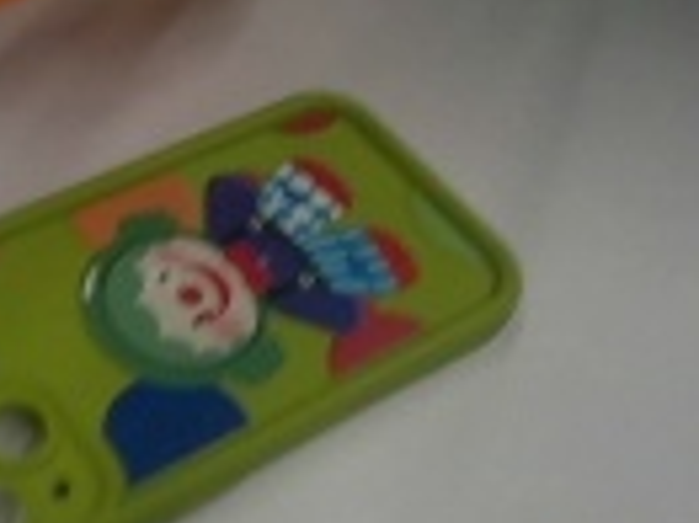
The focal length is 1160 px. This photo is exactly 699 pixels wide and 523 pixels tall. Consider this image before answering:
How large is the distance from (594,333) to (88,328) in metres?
0.121

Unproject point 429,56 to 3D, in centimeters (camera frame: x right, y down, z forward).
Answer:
(2.0, -5.6, 33.6)

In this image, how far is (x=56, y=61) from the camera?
294 mm

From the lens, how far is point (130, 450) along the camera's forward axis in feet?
0.714

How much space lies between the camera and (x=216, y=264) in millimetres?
252

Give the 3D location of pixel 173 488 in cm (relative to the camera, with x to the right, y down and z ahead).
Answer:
(-3.3, 4.2, 21.4)

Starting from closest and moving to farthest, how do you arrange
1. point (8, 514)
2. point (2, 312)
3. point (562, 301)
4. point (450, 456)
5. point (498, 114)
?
point (8, 514)
point (2, 312)
point (450, 456)
point (562, 301)
point (498, 114)

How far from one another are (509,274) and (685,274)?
5.7cm

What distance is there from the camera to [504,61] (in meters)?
0.343

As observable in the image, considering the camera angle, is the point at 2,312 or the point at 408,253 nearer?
the point at 2,312

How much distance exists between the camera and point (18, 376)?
220mm

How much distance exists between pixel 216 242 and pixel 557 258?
0.089 metres

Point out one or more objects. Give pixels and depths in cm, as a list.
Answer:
- green case (157, 344): 23.4 cm

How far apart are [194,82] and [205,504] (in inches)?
4.81

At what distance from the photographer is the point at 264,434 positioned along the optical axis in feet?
0.749

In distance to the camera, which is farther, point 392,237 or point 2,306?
point 392,237

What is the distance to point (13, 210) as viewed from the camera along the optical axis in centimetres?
24.3

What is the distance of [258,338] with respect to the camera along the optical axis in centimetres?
24.4
